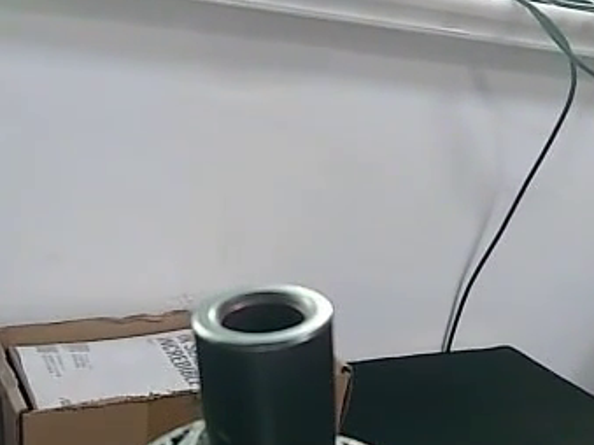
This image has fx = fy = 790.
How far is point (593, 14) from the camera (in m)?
0.560
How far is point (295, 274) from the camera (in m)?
0.548
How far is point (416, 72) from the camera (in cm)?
53.9
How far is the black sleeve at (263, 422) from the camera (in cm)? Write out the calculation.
Actual size ≈ 2.0 cm
Endpoints: (206, 425), (337, 420)
Apparent size = √((337 - 206)² + (425 - 420)²) = 131 px
Distance = focal length × actual size / apparent size = 790 × 2.0 / 131 = 12.1 cm
